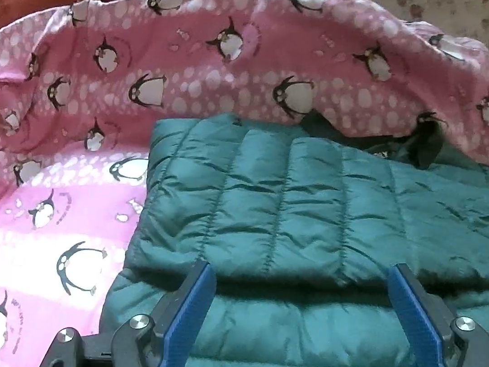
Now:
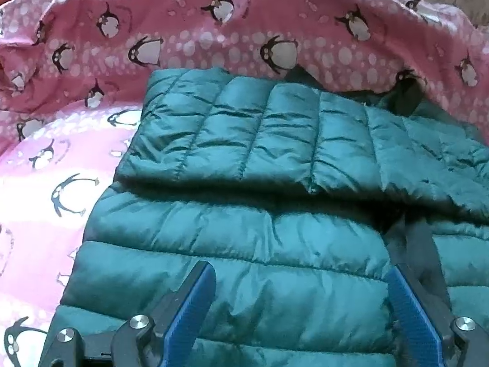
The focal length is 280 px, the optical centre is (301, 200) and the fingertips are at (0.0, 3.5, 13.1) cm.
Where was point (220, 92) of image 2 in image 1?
[235, 157]
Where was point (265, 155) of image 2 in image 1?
[291, 244]
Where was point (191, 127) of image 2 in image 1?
[206, 207]
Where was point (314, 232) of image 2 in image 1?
[344, 328]
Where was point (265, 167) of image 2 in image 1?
[292, 261]
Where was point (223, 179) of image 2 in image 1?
[248, 275]
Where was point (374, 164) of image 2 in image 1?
[405, 246]
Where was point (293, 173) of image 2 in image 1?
[323, 267]
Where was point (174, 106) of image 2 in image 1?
[184, 178]
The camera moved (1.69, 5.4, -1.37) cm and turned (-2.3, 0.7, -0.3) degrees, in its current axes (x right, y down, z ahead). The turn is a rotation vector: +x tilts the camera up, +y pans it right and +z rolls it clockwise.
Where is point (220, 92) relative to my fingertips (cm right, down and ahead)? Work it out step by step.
Same point in image 1: (235, 157)
Lens distortion: too large to triangulate
Estimated depth ~ 23.9 cm
Right of the camera ~ -7.4 cm
Down from the camera ~ -9.9 cm
Offset = (right, down, depth) - fingertips = (-7.4, -9.9, 23.9) - (0.0, 3.5, 13.1) = (-7.4, -13.4, 10.8) cm
Is that point where the fingertips would close? no
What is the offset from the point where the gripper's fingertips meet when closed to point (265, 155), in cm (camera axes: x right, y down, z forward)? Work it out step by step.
Same point in image 1: (291, 244)
Lens distortion: small
Without the rotation = (291, 244) rotated by (2.3, -0.7, 0.3) degrees = (287, 233)
Shift in y = 233 - 155 = 78 px
Pixels from centre = 233 - 200 = 33 px
Depth = (focal length * move down - pixels from centre * move ahead) / shift = (280 * 5.4 - 33 * (-1.37)) / 78 = (1512 - (-45.21)) / 78 = 1557.21 / 78 = 20.0 cm
Right of the camera = (x - centre x) * depth / focal length = (265 - 301) * 20.0 / 280 = -2.6 cm
Down from the camera = (y - centre y) * depth / focal length = (155 - 200) * 20.0 / 280 = -3.2 cm
Offset = (right, down, depth) - fingertips = (-2.6, -3.2, 20.0) - (0.0, 3.5, 13.1) = (-2.6, -6.7, 6.9) cm
Is that point where the fingertips would close? no
